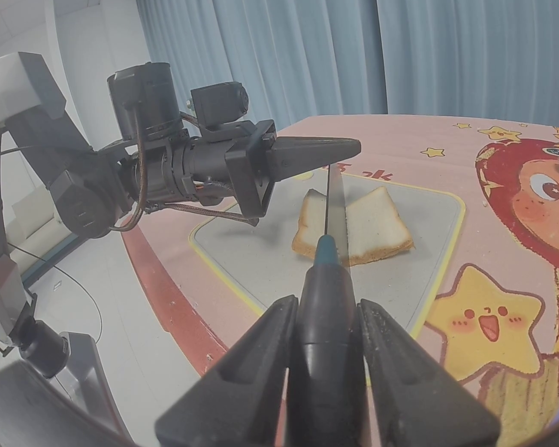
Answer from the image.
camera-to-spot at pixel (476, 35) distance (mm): 425
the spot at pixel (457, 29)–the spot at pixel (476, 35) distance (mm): 87
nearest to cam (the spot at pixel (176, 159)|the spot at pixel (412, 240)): spot at pixel (412, 240)
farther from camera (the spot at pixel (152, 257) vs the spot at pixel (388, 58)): spot at pixel (388, 58)
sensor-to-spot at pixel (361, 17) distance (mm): 657
